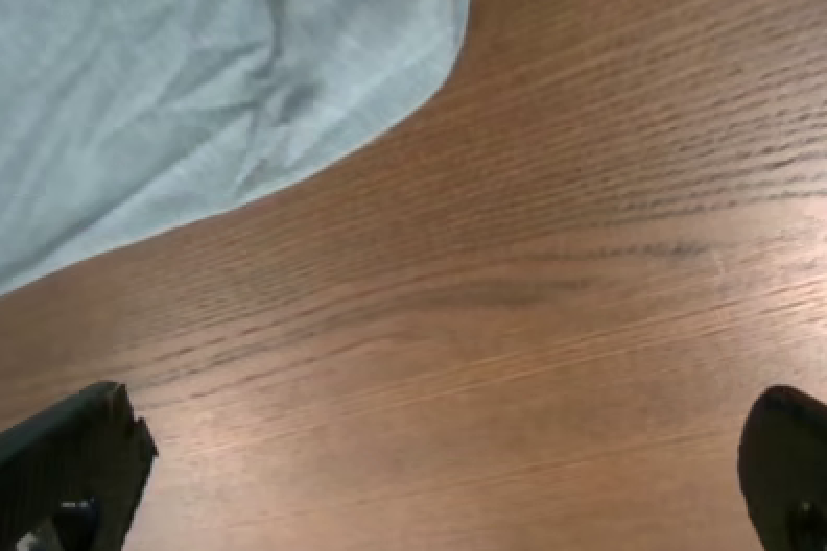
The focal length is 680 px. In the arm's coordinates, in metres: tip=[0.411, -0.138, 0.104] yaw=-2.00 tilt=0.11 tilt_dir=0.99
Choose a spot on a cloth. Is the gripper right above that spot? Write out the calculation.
Cloth: pixel (105, 38)
Where the gripper would land: (485, 194)
Gap right in the image ≈ -0.108 m
Gap up in the image ≈ 0.044 m
Image right, in the arm's axes = (cos(yaw), sin(yaw)) = (cos(-2.00), sin(-2.00)) = (-0.416, -0.909)
Image up, in the arm's axes = (-sin(yaw), cos(yaw)) = (0.909, -0.416)
Move = gap right × image right + gap up × image up = -0.108 × (-0.416, -0.909) + 0.044 × (0.909, -0.416) = (0.085, 0.080) m
New position = tip + move = (0.411, -0.138) + (0.085, 0.080) = (0.496, -0.058) m
Length of the move = √(0.085² + 0.080²) = 0.117 m
Lined up (within 0.02 m)? 0.117 ≥ 0.02, so no
